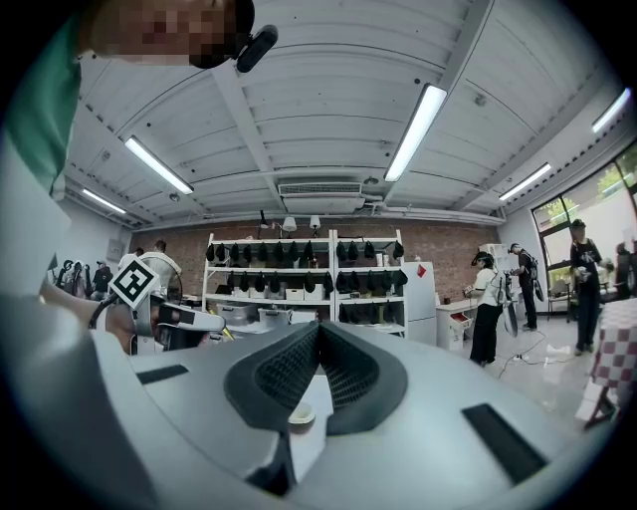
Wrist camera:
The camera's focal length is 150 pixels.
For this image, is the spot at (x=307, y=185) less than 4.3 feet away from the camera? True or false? false
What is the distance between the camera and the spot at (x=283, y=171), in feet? I'd estimate 6.8 feet.
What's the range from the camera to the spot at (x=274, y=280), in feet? Roughly 6.7 feet from the viewpoint.
